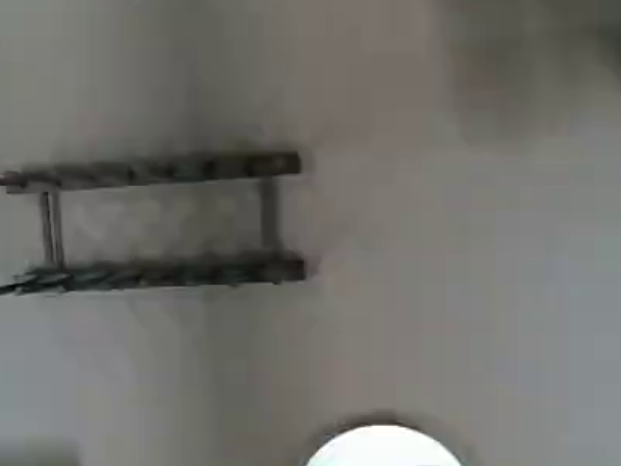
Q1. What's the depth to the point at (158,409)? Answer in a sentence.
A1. The distance from the camera to the point at (158,409) comes out to 24.8 in.

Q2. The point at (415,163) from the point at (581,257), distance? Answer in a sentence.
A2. Between the point at (415,163) and the point at (581,257), the distance is 7.4 in.

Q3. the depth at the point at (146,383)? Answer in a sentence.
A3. The point at (146,383) appears at a camera distance of 24.8 in.

